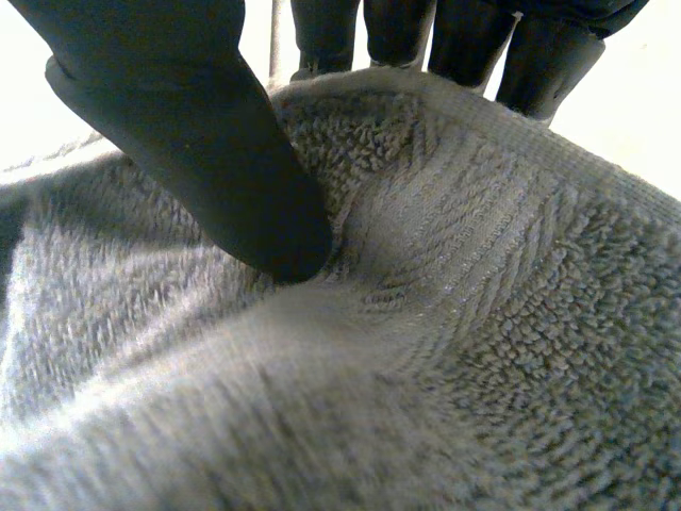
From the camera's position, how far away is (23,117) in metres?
0.545

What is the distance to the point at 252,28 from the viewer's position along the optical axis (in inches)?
29.03

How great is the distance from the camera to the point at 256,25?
0.743 m
